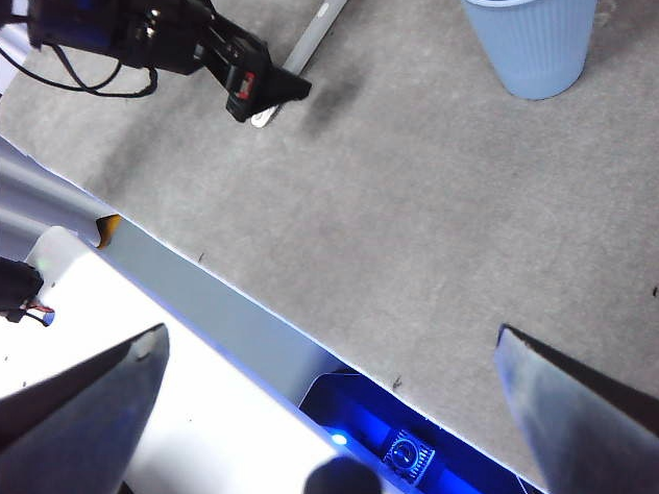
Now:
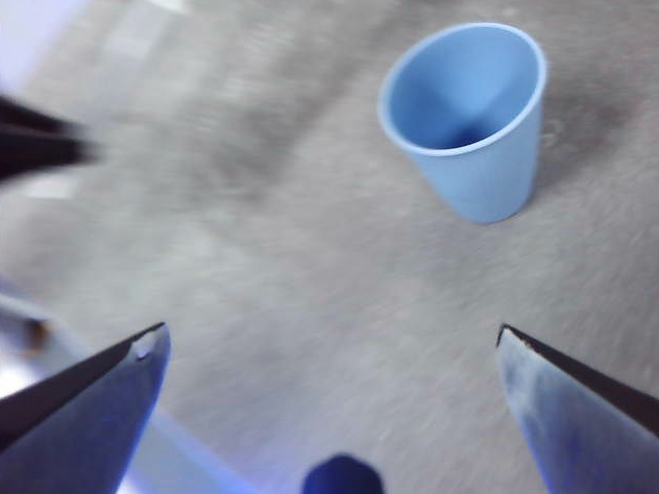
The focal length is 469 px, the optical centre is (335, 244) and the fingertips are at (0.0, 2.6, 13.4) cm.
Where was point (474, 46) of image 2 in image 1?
out of view
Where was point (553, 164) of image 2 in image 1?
[605, 42]
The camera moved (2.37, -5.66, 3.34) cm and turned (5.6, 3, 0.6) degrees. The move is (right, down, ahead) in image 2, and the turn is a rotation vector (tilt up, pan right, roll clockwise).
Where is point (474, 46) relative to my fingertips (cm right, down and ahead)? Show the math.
In image 1: out of view, so can't triangulate
Depth by eye: about 25.8 cm
Right of the camera = (x - centre x) * depth / focal length = (474 - 335) * 25.8 / 469 = 7.6 cm
Down from the camera = (y - centre y) * depth / focal length = (46 - 244) * 25.8 / 469 = -10.9 cm
From the fingertips = (right, down, depth) - fingertips = (7.6, -10.9, 25.8) - (0.0, 2.6, 13.4) = (7.6, -13.5, 12.4) cm
Is that point where the fingertips would close? no
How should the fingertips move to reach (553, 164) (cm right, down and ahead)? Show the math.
In image 1: (605, 42)
Lens distortion: small
Corrected for the turn = (605, 42) rotated by (-5.6, -3, -0.6) degrees = (563, 96)
Shift in y = 96 - 164 = -68 px
Pixels from centre = 96 - 244 = -148 px
Depth = (focal length * move down - pixels from centre * move ahead) / shift = (469 * (-5.66) - (-148) * 3.34) / (-68) = (-2654.54 - (-494.32)) / (-68) = -2160.22 / (-68) = 31.8 cm
Right of the camera: about 14.6 cm
Down from the camera: about -5.4 cm
From the fingertips = (right, down, depth) - fingertips = (14.6, -5.4, 31.8) - (0.0, 2.6, 13.4) = (14.6, -8.0, 18.4) cm
Is that point where the fingertips would close? no
